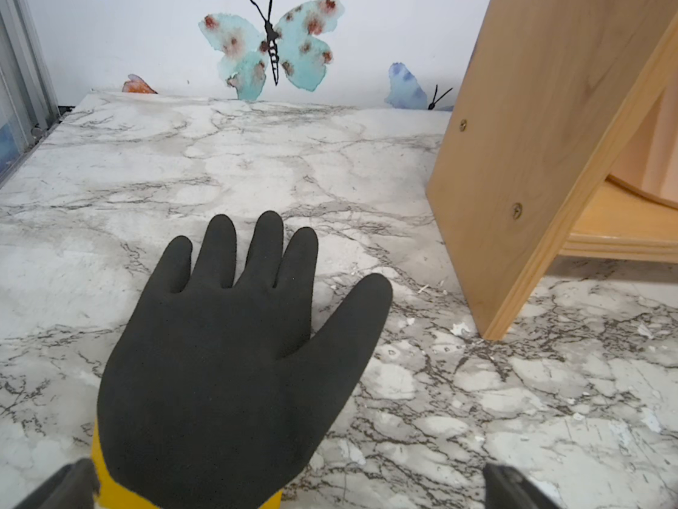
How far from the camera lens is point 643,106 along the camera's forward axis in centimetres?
17.4

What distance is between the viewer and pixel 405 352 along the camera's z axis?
24.6cm

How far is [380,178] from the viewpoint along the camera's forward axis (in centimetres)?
37.7

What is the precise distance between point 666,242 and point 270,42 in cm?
38.5

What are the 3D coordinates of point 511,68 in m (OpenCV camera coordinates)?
(0.096, -0.100, 0.249)

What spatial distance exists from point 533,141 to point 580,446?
0.145 metres

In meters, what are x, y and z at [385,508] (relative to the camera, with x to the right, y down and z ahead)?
(0.019, 0.105, 0.186)

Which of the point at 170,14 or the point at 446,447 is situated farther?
the point at 170,14

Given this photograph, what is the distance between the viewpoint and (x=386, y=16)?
0.447m

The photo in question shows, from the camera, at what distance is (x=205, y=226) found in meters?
0.297

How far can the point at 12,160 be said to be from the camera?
1.287ft

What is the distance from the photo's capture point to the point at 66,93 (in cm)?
43.6

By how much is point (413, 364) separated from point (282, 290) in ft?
0.276

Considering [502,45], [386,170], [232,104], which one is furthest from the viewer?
[232,104]

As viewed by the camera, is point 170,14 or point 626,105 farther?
point 170,14

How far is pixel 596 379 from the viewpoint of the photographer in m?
0.254

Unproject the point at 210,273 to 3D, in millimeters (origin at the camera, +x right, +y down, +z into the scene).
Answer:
(-76, 10, 233)

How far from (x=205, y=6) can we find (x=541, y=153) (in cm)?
36.3

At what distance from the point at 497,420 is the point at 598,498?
4.8 cm

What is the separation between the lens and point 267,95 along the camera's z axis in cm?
47.7

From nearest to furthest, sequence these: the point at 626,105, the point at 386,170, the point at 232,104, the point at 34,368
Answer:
the point at 626,105 < the point at 34,368 < the point at 386,170 < the point at 232,104

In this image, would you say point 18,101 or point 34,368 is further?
point 18,101

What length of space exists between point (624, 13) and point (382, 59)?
1.074ft
